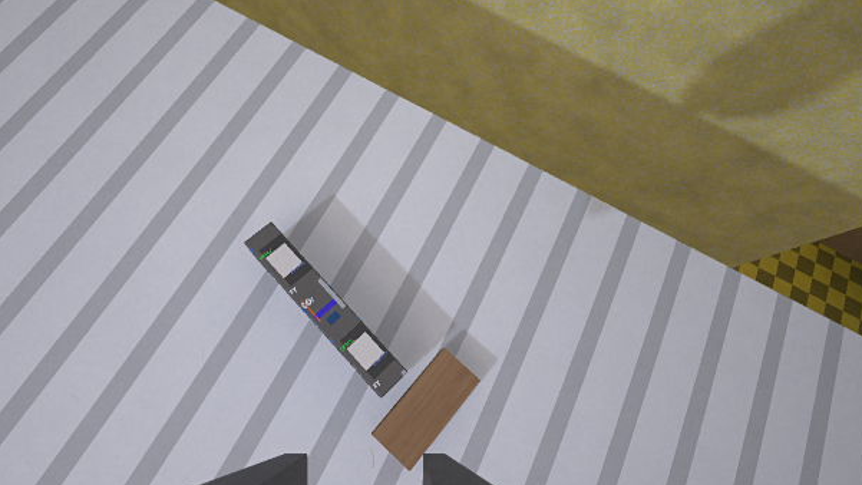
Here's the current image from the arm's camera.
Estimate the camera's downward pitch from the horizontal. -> 70 deg.
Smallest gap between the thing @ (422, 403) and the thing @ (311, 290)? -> 0.8 centimetres.
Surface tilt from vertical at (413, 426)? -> 90 deg.
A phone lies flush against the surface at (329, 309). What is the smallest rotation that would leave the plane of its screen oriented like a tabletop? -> 0 deg.
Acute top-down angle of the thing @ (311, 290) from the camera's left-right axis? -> 45 deg.
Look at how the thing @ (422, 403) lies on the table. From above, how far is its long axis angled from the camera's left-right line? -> 49 deg.
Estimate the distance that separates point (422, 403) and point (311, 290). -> 8.6 centimetres.
